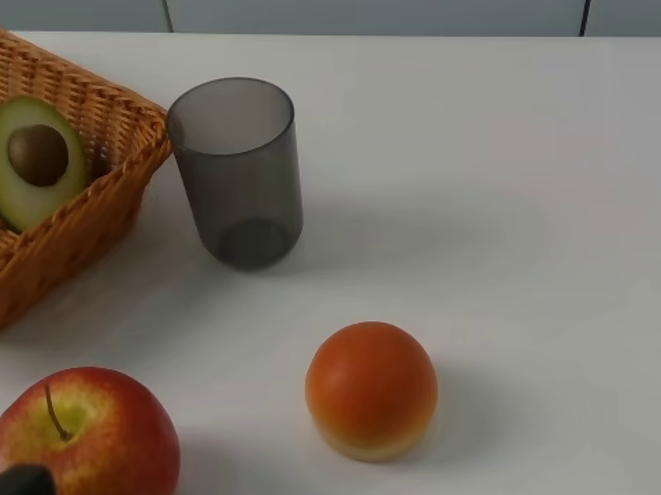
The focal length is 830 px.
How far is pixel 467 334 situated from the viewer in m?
0.471

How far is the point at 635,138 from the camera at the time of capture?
57.9 centimetres

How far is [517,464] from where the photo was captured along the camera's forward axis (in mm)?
414

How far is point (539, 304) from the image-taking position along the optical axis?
0.483 metres

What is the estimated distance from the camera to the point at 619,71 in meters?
0.632

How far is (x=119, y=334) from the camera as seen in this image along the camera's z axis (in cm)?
48.1

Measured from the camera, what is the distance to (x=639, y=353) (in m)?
0.456

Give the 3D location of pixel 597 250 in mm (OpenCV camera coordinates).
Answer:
(164, 2, 510)

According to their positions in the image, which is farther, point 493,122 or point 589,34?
point 589,34

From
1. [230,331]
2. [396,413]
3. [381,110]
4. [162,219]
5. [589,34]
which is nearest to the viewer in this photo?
[396,413]

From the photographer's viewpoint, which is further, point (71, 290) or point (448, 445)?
point (71, 290)

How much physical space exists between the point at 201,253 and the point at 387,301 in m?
0.122

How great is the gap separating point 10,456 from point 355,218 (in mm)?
260

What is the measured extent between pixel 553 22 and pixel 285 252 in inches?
17.91

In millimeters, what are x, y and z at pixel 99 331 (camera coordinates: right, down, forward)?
(-132, 48, 484)

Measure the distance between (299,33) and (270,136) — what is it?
16.42 inches

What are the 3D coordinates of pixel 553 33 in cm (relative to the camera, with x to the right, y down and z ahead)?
(22.2, -21.3, 83.2)

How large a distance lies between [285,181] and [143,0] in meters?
0.492

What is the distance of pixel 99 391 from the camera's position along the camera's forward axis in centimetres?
36.6

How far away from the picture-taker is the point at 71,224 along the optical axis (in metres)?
0.456

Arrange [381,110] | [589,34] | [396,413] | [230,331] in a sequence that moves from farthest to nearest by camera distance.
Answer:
[589,34], [381,110], [230,331], [396,413]

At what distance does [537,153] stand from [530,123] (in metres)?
0.032

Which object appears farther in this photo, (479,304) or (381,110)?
(381,110)
